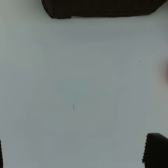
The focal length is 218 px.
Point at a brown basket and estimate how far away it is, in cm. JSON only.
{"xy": [101, 8], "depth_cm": 44.3}
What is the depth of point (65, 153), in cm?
38.7
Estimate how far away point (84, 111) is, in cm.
41.4
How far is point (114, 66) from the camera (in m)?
0.45
